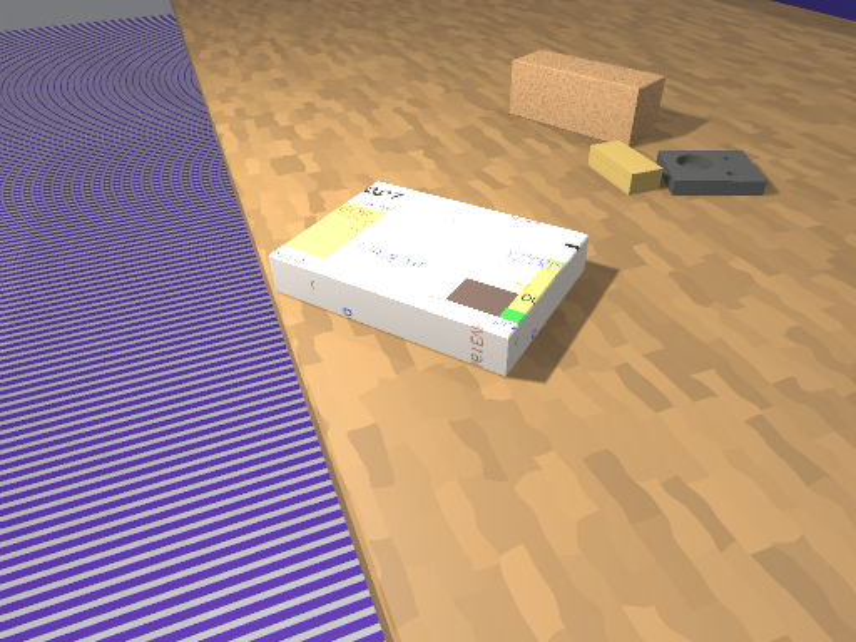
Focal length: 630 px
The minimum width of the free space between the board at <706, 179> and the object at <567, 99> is 32 mm.
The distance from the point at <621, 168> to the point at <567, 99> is 110 mm.
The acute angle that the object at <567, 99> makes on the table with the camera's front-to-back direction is 45 deg.
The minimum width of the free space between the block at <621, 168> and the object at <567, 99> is 24 mm.
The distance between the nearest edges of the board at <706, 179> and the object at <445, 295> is 120 mm.
